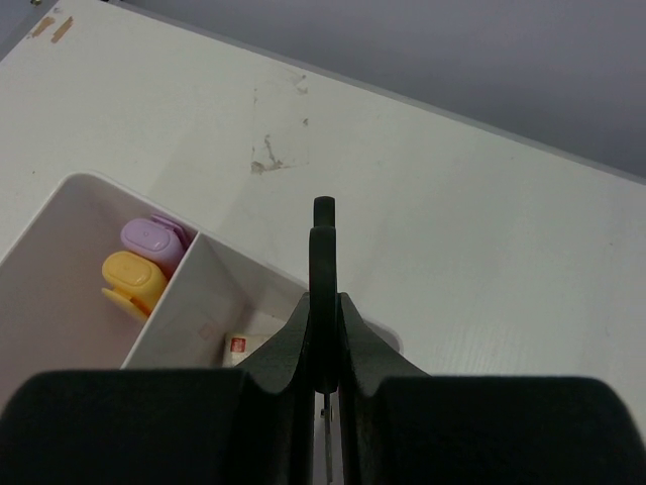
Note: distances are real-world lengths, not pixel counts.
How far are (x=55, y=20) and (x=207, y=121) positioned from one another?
18.8 cm

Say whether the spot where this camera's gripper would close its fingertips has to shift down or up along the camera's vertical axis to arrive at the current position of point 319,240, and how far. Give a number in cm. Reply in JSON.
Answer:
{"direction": "up", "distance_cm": 2.0}

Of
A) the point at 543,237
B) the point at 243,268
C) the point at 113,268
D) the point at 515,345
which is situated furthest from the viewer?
the point at 543,237

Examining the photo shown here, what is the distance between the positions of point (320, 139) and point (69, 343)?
0.222 meters

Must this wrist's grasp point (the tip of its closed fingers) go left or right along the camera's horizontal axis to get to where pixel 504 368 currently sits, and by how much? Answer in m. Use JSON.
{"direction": "right", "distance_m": 0.112}

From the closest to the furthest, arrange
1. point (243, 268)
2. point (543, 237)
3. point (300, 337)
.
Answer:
1. point (300, 337)
2. point (243, 268)
3. point (543, 237)

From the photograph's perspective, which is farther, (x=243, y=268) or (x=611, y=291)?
(x=611, y=291)

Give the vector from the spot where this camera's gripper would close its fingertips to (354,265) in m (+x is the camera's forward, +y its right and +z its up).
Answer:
(0.128, 0.018, 0.006)

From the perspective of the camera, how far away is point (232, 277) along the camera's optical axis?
0.200 m

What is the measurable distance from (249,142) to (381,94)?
0.118 metres

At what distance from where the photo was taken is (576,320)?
0.866 ft

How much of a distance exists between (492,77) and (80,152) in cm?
33.1

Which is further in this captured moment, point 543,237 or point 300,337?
point 543,237

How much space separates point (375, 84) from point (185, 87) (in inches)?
6.62

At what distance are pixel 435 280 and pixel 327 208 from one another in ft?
0.544

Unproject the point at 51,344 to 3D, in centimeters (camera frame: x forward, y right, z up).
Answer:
(15.0, -10.7, -3.7)

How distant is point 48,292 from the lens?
5.83 inches

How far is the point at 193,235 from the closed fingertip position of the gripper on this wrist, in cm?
6.4

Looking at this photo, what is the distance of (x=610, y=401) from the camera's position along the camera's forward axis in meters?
0.032

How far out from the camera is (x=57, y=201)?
14.5 cm

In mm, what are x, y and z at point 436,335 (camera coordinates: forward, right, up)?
(260, 69, -57)

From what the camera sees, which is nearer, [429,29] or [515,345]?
[515,345]

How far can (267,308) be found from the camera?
0.249 m

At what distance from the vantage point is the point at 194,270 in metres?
0.164

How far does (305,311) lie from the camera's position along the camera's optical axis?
0.123 meters

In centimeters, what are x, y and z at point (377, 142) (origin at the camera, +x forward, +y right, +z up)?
(31.4, 3.6, 8.3)

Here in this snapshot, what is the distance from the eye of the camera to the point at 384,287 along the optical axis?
27.1 centimetres
